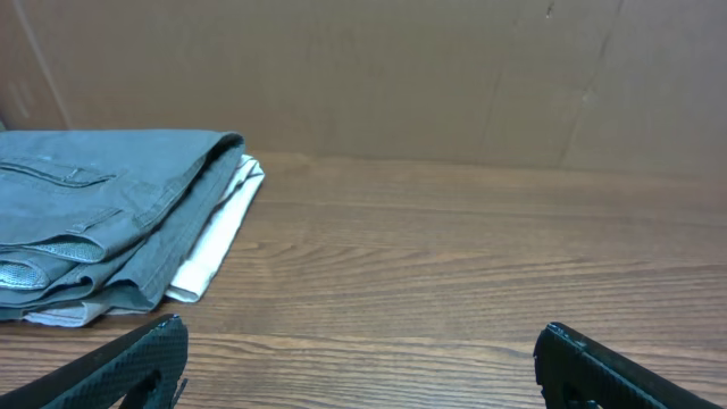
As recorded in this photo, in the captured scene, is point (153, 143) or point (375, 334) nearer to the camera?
point (375, 334)

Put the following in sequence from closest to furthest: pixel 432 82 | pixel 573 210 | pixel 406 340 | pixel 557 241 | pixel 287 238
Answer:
pixel 406 340
pixel 287 238
pixel 557 241
pixel 573 210
pixel 432 82

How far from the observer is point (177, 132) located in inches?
17.41

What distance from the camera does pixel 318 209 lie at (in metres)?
0.467

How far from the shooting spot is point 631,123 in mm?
602

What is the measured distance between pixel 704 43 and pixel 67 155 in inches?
33.49

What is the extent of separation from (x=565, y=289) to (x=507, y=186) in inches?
8.88

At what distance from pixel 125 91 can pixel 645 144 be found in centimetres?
84.9

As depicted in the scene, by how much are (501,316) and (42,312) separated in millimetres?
368

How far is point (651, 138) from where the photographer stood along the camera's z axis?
61.8 cm

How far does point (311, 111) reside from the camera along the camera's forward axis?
0.577 metres

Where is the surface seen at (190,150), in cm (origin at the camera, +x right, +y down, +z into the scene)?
(-18.9, -6.0, 39.8)

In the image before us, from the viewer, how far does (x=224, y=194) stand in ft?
1.375

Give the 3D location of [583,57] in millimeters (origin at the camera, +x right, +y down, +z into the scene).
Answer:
(324, -220, 542)

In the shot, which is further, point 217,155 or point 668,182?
point 668,182

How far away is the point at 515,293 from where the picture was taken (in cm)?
36.0

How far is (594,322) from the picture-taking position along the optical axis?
33.3cm
